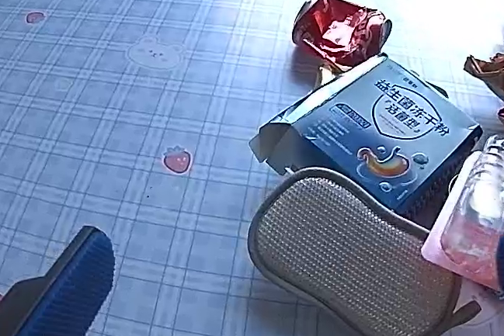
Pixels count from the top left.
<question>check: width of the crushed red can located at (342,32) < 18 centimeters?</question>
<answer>yes</answer>
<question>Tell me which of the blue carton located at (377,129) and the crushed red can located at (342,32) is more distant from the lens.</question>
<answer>the crushed red can</answer>
